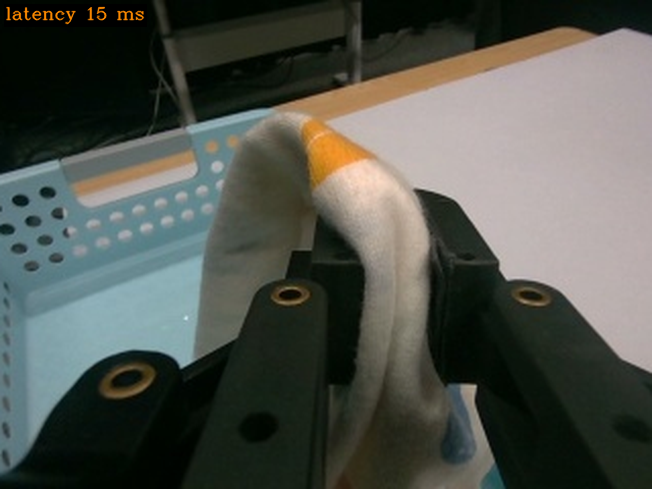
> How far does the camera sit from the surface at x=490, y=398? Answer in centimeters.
approximately 7.9 cm
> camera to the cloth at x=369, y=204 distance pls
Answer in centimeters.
approximately 8.8 cm
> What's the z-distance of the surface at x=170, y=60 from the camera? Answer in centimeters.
approximately 163.7 cm
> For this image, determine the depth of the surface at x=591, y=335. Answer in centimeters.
approximately 6.4 cm
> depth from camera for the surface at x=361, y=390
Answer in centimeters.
approximately 8.6 cm
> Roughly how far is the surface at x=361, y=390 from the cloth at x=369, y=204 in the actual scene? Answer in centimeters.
approximately 3.6 cm
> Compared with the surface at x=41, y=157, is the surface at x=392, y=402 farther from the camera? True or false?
false
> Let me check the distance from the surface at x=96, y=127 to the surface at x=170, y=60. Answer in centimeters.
approximately 51.4 cm
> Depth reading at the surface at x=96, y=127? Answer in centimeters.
approximately 191.2 cm
